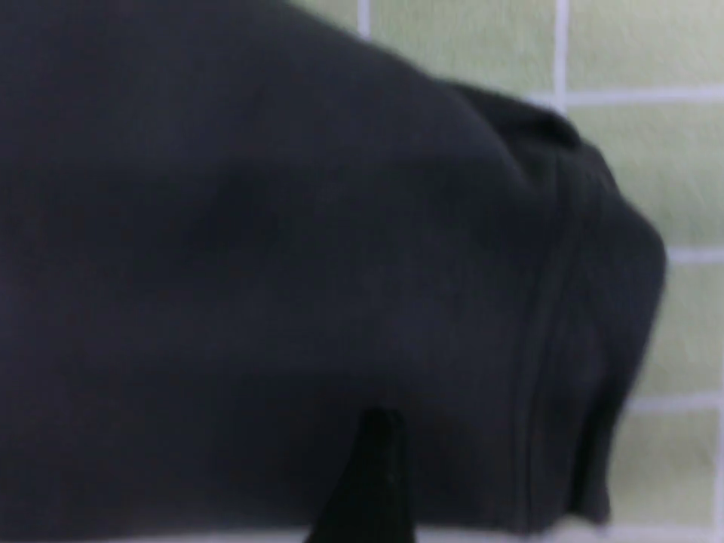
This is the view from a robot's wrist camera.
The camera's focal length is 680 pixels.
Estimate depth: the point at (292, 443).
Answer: 0.174 m
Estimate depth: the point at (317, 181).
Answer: 0.162 m
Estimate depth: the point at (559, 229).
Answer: 0.164 m
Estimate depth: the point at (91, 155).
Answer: 0.159 m
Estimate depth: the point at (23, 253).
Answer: 0.163 m
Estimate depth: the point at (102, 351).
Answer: 0.168 m
